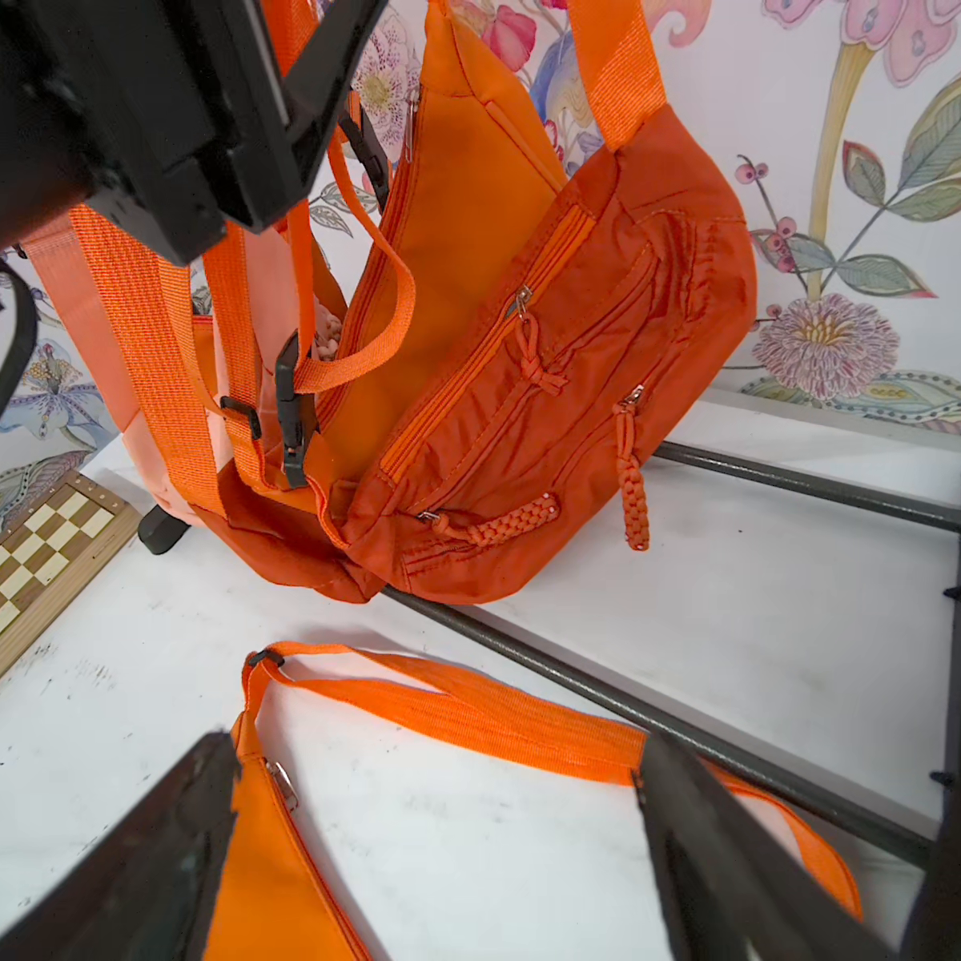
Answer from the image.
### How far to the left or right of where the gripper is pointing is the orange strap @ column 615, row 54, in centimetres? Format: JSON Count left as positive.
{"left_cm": -6.9}

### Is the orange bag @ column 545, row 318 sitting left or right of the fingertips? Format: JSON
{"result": "right"}

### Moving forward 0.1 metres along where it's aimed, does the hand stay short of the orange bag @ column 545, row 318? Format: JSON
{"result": true}

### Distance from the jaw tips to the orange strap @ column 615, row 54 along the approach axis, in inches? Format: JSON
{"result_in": 7.6}

